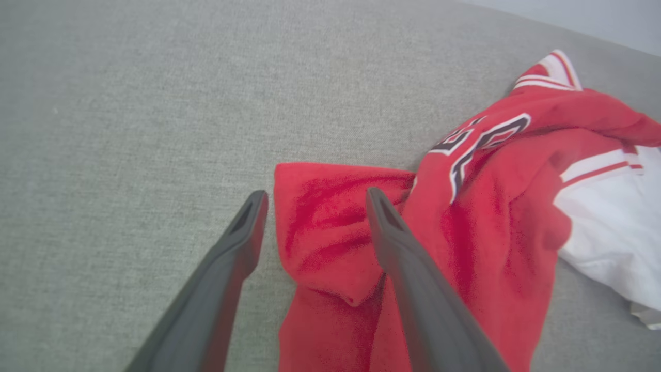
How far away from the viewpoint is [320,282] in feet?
0.411

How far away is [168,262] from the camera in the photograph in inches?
5.16

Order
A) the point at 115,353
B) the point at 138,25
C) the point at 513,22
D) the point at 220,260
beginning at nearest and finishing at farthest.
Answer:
the point at 220,260, the point at 115,353, the point at 138,25, the point at 513,22

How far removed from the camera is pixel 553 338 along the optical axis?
0.471 feet

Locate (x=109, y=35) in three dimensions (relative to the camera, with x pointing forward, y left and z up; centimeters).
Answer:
(19.7, 17.9, 11.7)

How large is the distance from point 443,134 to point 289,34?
0.157 metres

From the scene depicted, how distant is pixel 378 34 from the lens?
0.239 meters

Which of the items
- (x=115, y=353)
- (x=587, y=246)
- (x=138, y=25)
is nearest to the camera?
(x=115, y=353)

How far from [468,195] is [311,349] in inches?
4.40

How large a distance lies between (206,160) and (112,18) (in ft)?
0.582

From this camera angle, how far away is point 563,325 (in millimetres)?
147

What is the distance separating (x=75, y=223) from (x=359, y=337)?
162mm

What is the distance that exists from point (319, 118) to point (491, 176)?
0.372ft

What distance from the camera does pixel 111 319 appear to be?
118 mm

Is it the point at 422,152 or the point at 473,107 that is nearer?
the point at 422,152

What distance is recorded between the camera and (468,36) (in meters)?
0.264

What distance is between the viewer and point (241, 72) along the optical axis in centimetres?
19.2

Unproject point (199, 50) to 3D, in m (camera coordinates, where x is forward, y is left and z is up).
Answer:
(0.197, 0.102, 0.102)

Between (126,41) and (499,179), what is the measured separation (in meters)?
0.284

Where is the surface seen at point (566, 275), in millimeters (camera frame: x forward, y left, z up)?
(159, -158, -64)

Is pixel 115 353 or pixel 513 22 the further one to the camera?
pixel 513 22

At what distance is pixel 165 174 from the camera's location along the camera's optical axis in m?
0.149

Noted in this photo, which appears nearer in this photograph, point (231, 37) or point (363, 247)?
point (363, 247)
